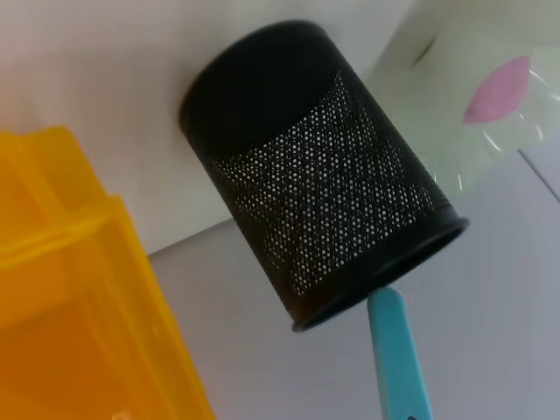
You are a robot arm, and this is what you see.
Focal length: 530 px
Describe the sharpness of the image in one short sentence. The image is somewhat soft and slightly blurry.
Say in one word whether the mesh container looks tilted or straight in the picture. Tilted
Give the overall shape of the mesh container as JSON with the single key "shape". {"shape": "cylinder"}
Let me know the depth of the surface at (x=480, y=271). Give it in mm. around 393 mm
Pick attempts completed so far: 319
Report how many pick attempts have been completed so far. 319 pick attempts
